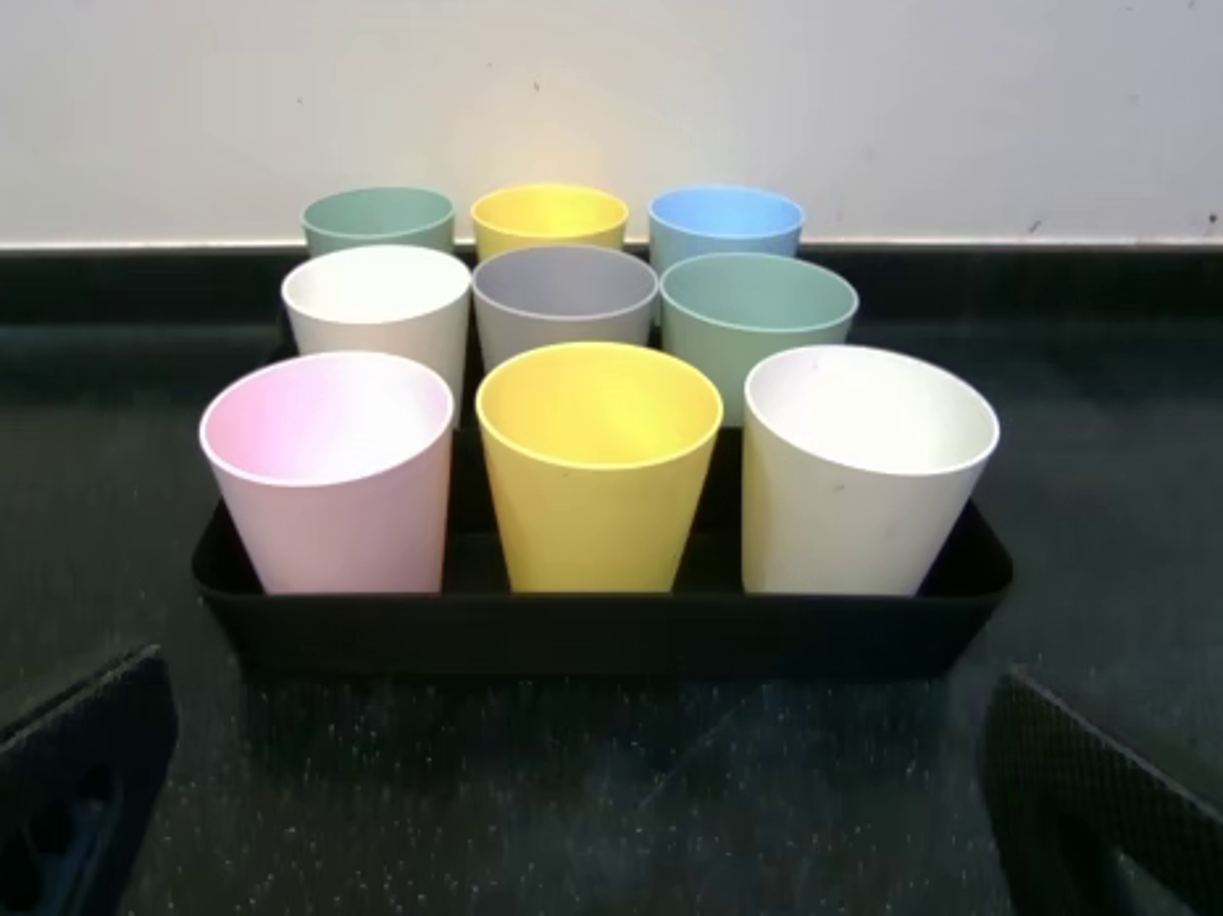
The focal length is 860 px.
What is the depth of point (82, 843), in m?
0.087
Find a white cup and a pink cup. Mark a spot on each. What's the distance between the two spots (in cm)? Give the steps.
White cup: at (874, 430), depth ≈ 28.8 cm
Pink cup: at (324, 432), depth ≈ 29.4 cm
Difference in the image plane ≈ 18.7 cm
Depth difference = 29.4 − 28.8 = 0.6 cm
Distance = √(difference in the image plane² + depth difference²) = √(18.7² + 0.6²) = 18.7 cm
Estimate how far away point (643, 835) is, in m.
0.236
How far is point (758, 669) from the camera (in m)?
0.279
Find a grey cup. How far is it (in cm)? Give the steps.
Pixel: (558, 293)
Edge pixels: (478, 313), (659, 283)
Span in the image = √((659 − 478)² + (313 − 283)²) = 183 px
Physical span ≈ 7.5 cm
Depth = focal length × physical span ÷ span in the image = 860 × 7.5 ÷ 183 = 35.2 cm
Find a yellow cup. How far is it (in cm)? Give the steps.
Pixel: (598, 411)
Edge pixels: (599, 343), (599, 590)
Span in the image = 590 − 343 = 247 px
Physical span ≈ 8.5 cm
Depth = focal length × physical span ÷ span in the image = 860 × 8.5 ÷ 247 = 29.6 cm
